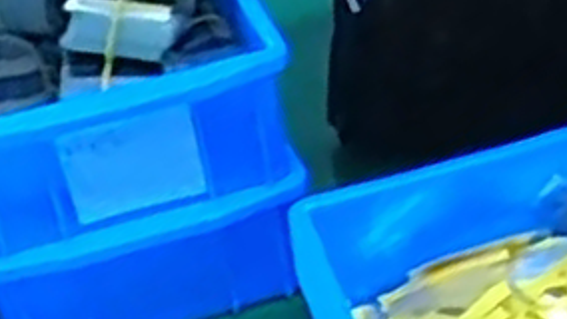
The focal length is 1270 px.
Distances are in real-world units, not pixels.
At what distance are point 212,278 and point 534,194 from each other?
137 mm

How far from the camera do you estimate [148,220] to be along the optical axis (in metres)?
0.509

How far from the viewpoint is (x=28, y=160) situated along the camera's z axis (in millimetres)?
479

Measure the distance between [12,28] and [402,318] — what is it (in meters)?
0.202

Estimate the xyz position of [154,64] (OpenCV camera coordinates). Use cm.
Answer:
(-5.1, -3.8, 51.1)

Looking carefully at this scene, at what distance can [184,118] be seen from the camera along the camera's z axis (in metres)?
0.486

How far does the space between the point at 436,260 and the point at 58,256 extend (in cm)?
14.9

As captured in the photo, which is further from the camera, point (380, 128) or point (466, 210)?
point (380, 128)

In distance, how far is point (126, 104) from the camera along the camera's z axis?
0.481 meters

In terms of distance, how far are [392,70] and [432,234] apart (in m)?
0.085

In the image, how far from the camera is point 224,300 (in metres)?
0.539

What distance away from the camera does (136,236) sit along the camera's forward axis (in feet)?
1.676

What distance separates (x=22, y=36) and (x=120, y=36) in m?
0.056

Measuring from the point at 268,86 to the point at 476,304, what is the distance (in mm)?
114

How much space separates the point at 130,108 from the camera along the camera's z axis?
1.579ft

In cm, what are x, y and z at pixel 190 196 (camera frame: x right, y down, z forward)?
(-3.6, 1.4, 50.6)

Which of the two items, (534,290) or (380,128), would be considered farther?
(380,128)

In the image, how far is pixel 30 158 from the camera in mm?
479

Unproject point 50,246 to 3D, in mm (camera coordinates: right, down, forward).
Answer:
(-88, 33, 501)

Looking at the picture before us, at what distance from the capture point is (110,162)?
1.608 feet
